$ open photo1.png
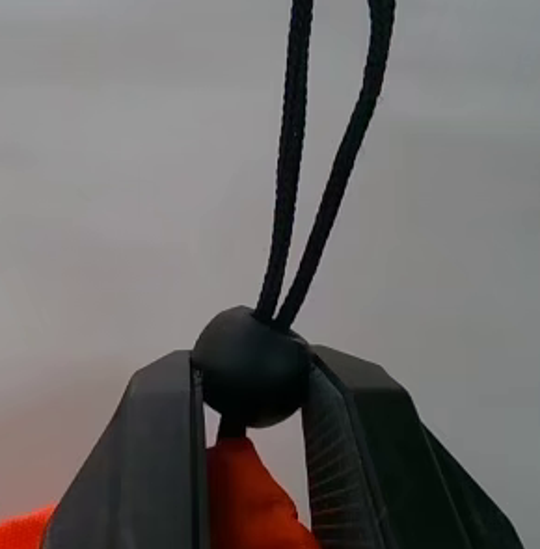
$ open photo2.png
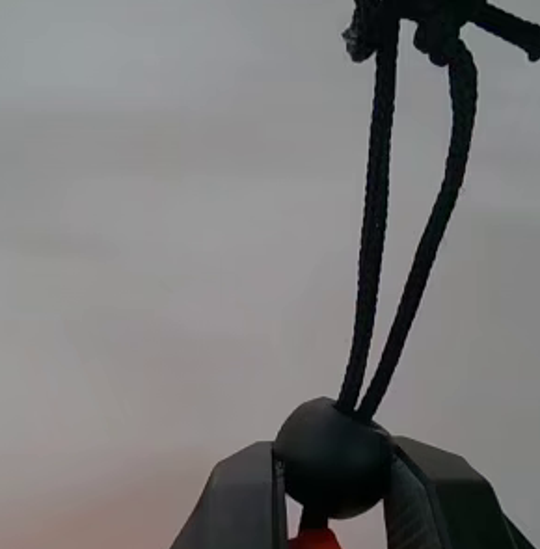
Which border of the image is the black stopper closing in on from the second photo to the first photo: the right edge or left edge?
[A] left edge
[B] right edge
A
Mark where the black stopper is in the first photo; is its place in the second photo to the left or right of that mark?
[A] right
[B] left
A
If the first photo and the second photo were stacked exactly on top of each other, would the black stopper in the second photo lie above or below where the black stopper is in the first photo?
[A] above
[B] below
B
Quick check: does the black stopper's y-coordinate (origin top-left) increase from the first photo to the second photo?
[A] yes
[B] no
A
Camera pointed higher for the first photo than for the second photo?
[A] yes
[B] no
B
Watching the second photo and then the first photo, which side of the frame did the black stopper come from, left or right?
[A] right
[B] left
A
